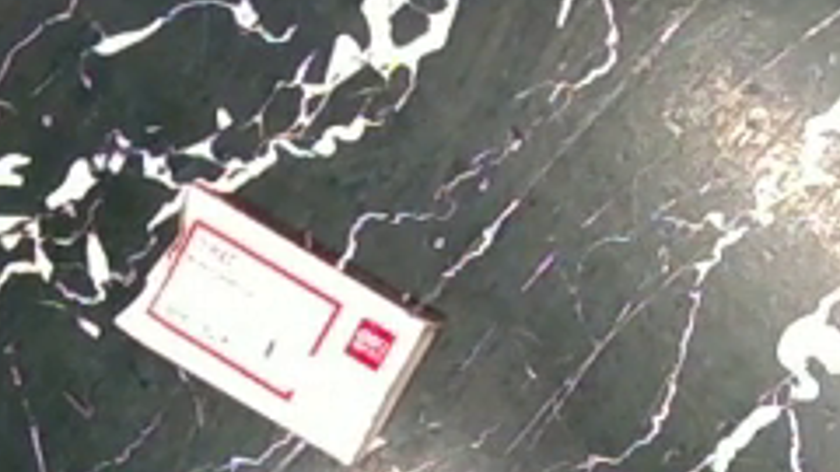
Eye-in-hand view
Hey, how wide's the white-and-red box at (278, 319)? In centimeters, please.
I'd estimate 3.8 cm.
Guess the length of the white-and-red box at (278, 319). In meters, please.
Estimated 0.066 m.
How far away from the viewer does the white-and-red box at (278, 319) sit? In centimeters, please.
Estimated at 32.5 cm.
